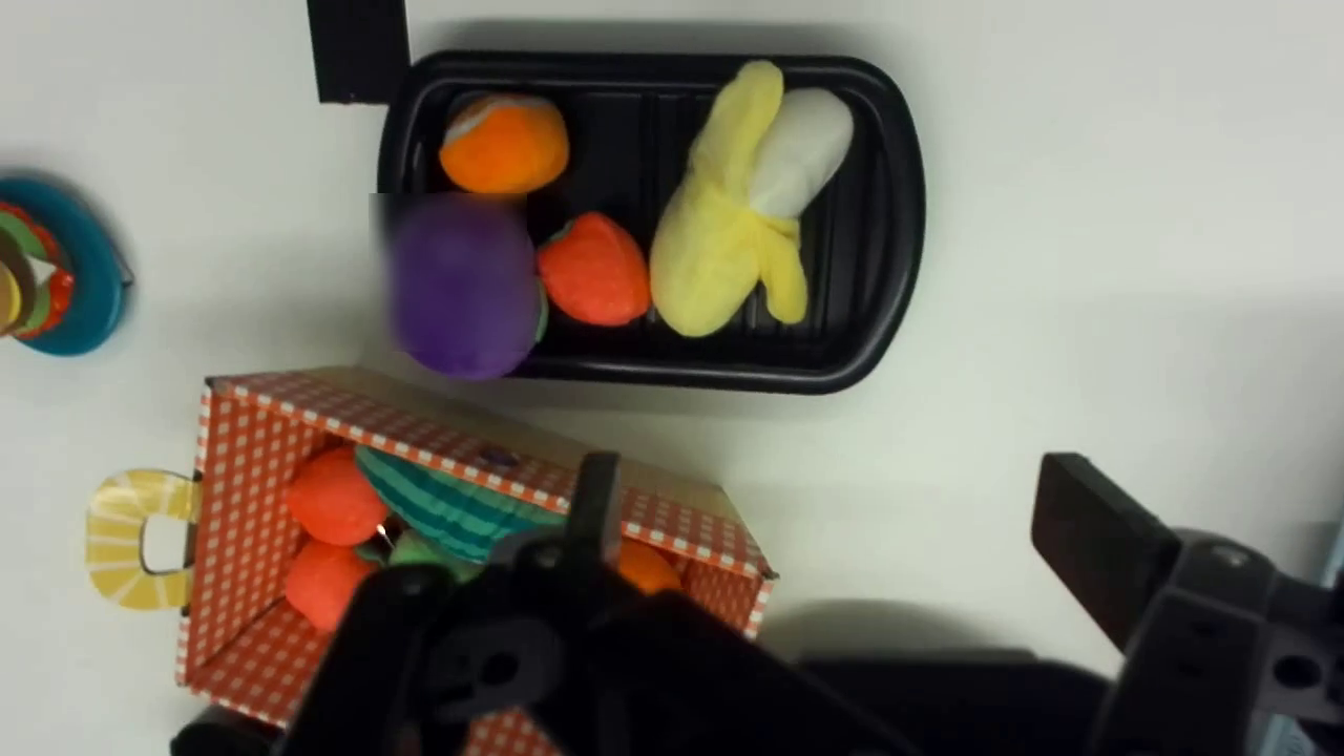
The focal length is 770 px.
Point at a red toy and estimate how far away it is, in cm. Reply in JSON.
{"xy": [595, 269], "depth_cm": 35.6}
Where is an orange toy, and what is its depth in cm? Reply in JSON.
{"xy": [506, 145], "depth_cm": 33.6}
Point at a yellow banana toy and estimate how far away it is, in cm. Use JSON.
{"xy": [715, 232], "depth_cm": 32.9}
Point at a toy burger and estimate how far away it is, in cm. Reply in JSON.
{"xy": [30, 272], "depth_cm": 40.9}
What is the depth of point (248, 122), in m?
0.399
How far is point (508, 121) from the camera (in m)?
0.335
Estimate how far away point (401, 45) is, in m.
0.377
